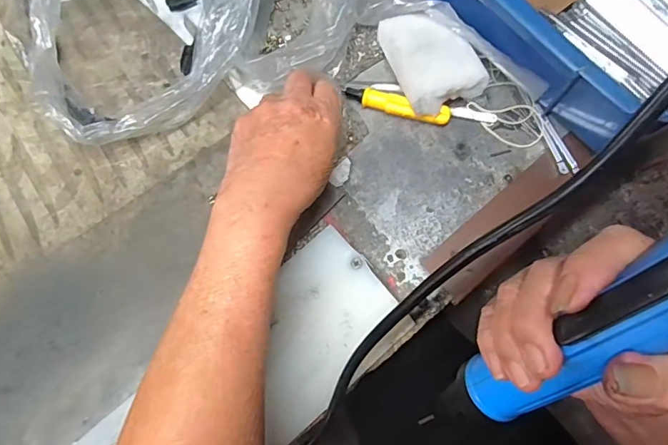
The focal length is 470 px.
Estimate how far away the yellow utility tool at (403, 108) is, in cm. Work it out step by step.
Opposite edges: (343, 90), (451, 118)
Real span across the view ~ 8.8 cm
Span in the image = sqrt((451 - 343)**2 + (118 - 90)**2) = 112 px
Distance = focal length * real span / span in the image = 470 * 8.8 / 112 = 36.9 cm
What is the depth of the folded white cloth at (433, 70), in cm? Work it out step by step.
Opposite edges: (387, 18), (435, 115)
Real span across the view ~ 8.4 cm
Span in the image = sqrt((435 - 387)**2 + (115 - 18)**2) = 108 px
Distance = focal length * real span / span in the image = 470 * 8.4 / 108 = 36.6 cm
